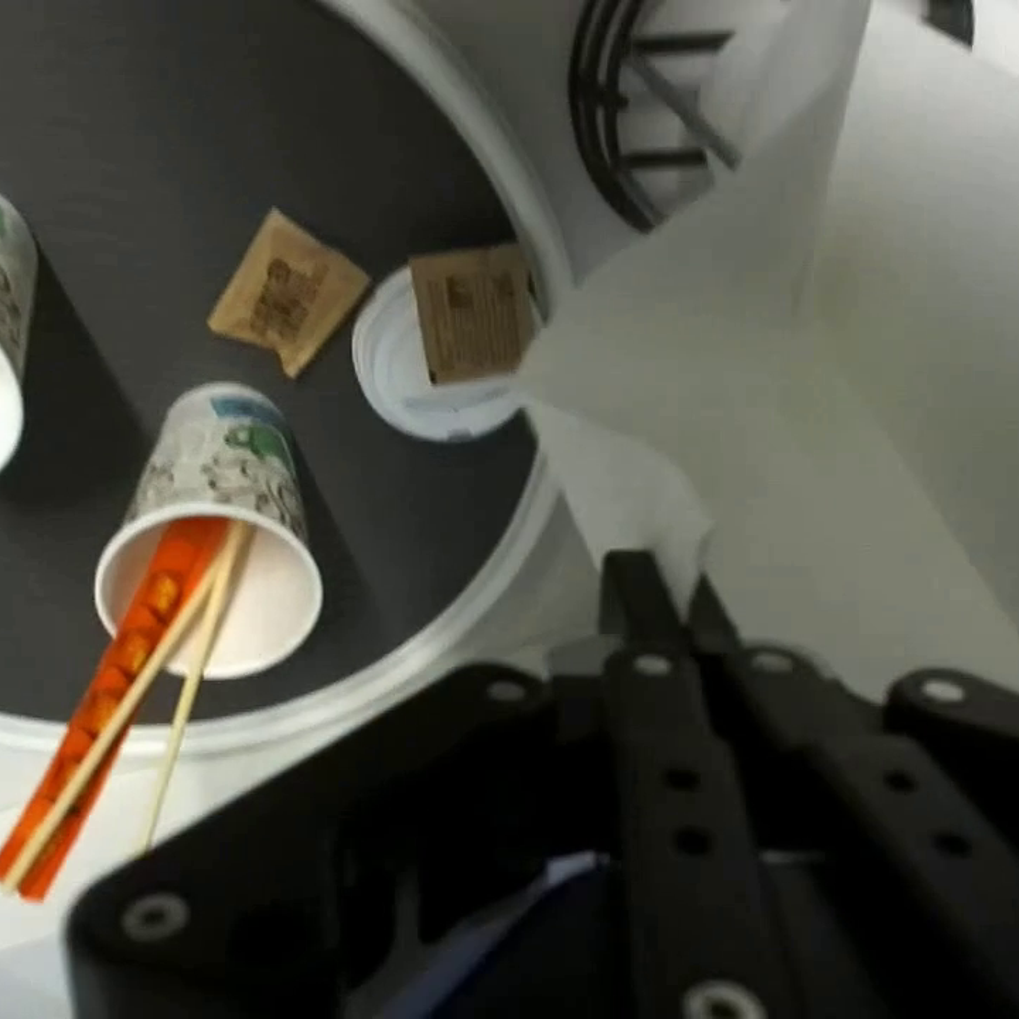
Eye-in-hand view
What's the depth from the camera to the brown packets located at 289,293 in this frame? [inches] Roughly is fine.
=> Approx. 18 in.
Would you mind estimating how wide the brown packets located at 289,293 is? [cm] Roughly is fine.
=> Approx. 5 cm.
